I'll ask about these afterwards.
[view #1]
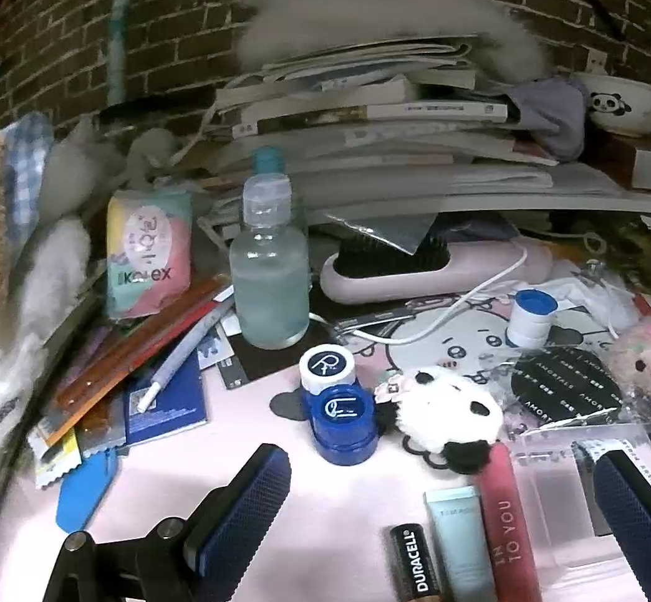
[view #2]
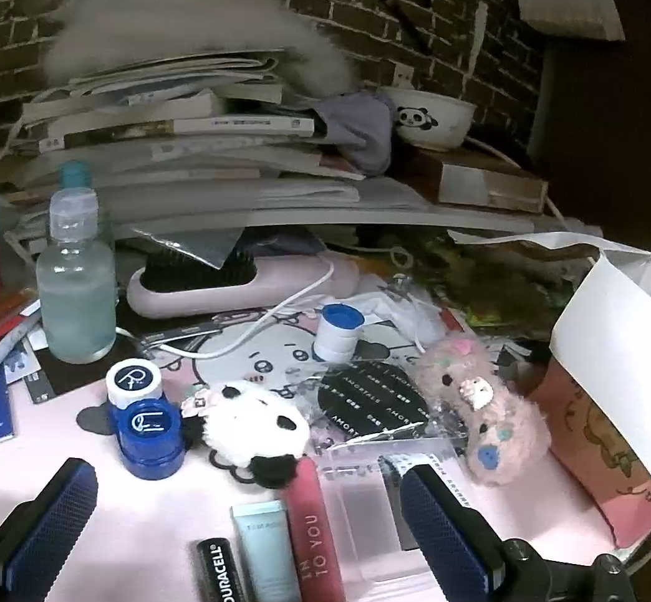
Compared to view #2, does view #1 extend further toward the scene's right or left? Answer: left
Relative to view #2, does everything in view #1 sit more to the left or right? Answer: right
